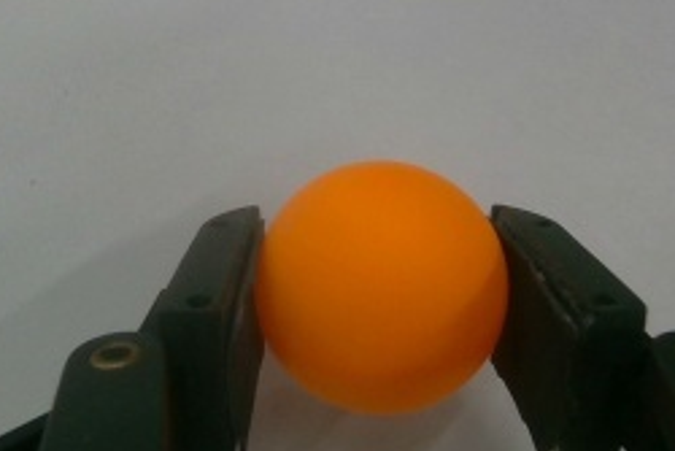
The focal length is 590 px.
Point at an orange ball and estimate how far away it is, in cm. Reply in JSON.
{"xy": [384, 279], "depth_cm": 6.7}
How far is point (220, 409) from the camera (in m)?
0.071
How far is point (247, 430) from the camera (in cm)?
8.2
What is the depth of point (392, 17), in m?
0.173
